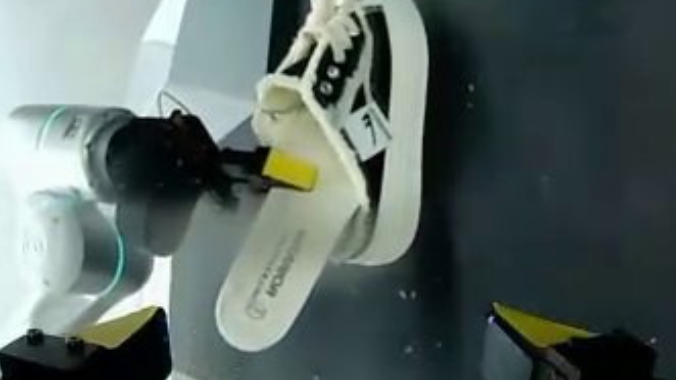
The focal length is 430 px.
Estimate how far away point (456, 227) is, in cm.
29.1
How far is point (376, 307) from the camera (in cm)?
33.6
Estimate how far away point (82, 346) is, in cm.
7.4
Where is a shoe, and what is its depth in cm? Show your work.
Location: (352, 72)
Opposite edges: (256, 115), (423, 124)
Size in pixels = sqrt((423 - 256)^2 + (124 - 115)^2) = 167 px
Actual size ≈ 13.5 cm
Depth = focal length * actual size / size in pixels = 430 * 13.5 / 167 = 34.8 cm
